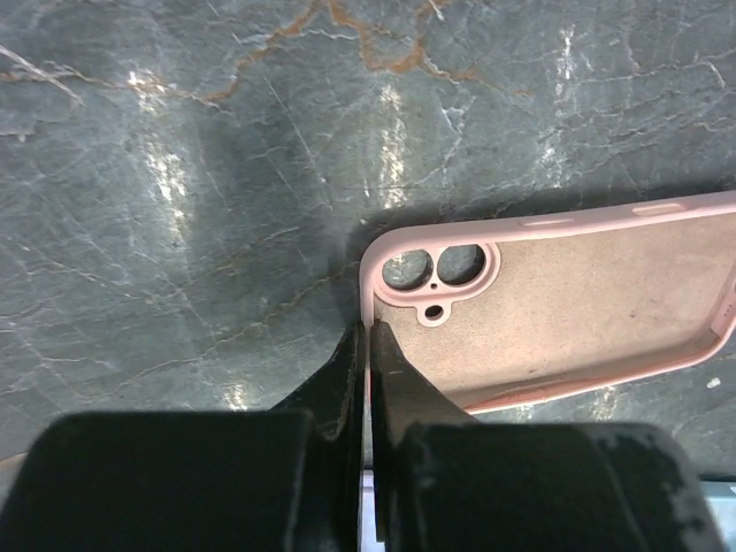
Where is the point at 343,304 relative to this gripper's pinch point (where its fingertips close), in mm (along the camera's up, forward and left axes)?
(10, -2, 9)

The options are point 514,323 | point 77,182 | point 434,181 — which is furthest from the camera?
point 514,323

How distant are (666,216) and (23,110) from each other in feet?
0.604

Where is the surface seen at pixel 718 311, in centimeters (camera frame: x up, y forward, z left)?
(-1.4, 18.7, -14.4)

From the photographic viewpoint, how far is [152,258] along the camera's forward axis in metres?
0.126

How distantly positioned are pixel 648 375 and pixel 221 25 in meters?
0.203

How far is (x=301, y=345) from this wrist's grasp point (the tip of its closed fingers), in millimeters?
23

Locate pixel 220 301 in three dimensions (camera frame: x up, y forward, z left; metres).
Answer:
(-0.007, 0.137, 0.047)

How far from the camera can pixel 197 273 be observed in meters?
0.131

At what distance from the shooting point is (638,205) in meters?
0.151

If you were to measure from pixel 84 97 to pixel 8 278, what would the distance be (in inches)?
2.15

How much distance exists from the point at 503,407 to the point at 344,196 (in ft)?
0.353

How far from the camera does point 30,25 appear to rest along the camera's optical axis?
9.6 centimetres

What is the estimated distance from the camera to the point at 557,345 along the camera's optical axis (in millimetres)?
174

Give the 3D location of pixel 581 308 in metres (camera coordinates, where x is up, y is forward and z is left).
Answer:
(-0.011, 0.168, -0.077)

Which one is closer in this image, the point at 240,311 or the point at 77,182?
the point at 77,182

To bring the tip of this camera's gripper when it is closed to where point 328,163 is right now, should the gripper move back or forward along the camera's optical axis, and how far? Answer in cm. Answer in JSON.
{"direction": "back", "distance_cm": 2.5}

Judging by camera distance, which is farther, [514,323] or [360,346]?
[514,323]

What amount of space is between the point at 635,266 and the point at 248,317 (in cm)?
13.7

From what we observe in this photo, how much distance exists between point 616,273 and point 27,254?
0.186m

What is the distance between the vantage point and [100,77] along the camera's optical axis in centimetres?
10.3

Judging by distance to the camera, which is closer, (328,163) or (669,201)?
(328,163)

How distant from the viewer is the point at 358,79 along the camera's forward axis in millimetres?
116

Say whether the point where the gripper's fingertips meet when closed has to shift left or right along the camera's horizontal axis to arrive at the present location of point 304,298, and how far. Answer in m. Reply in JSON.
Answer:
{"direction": "left", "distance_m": 0.021}

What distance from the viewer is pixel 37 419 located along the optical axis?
0.467 feet

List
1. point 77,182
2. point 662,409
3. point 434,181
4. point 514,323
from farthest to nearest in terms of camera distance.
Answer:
point 662,409 > point 514,323 > point 434,181 > point 77,182

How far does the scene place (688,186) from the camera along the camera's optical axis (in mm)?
156
